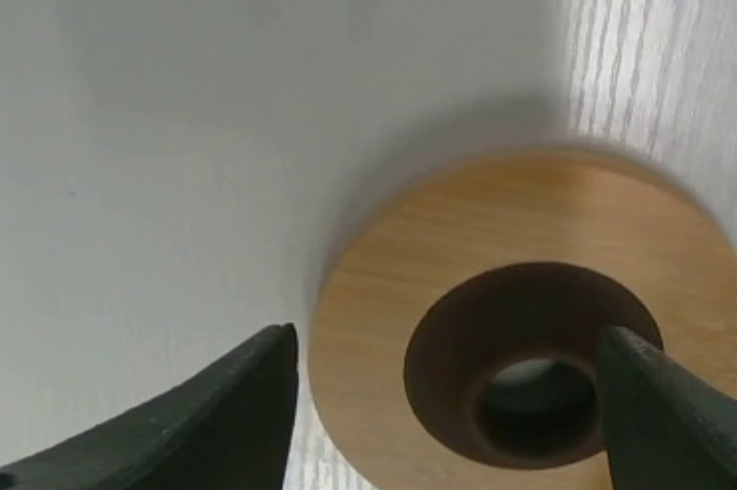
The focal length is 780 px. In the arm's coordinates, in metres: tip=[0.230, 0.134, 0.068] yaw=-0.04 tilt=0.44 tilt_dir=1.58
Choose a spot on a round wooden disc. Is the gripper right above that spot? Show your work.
Round wooden disc: at (598, 212)
Spot straight below the gripper: (451, 247)
Offset right in the picture ≈ 0.035 m
Offset up in the picture ≈ 0.009 m
Picture right, in the arm's axes = (cos(yaw), sin(yaw)) = (cos(-0.04), sin(-0.04)) = (0.999, -0.040)
Picture up, in the arm's axes = (-sin(yaw), cos(yaw)) = (0.040, 0.999)
Move = offset right · picture right + offset up · picture up = 0.035 · (0.999, -0.040) + 0.009 · (0.040, 0.999) = (0.035, 0.008) m
Target = tip + move = (0.230, 0.134) + (0.035, 0.008) = (0.265, 0.142) m
Length of the move = √(0.035² + 0.008²) = 0.036 m
Lined up (within 0.02 m)? 0.036 ≥ 0.02, so no
